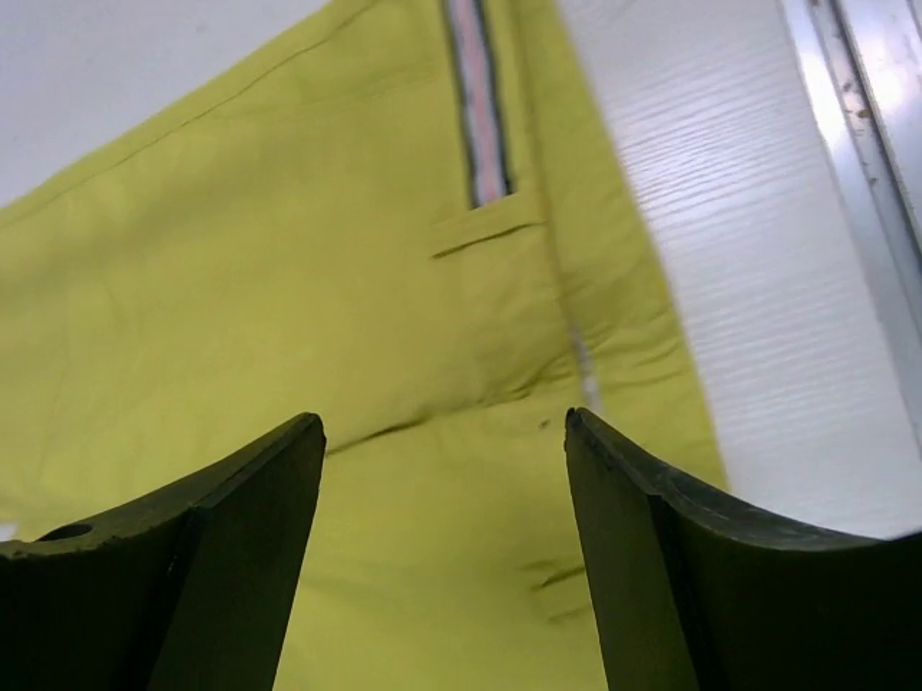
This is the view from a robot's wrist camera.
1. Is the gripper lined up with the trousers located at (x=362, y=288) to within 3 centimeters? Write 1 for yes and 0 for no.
0
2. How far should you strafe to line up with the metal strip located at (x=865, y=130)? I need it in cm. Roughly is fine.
right 16 centimeters
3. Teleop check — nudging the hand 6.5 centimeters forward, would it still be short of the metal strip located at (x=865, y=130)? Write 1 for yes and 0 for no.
1
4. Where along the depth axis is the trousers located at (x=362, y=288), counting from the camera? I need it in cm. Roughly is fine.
27 centimeters
